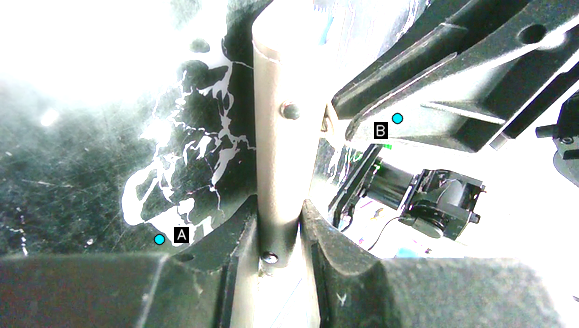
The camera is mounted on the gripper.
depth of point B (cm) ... 13.6
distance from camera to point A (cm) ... 10.9
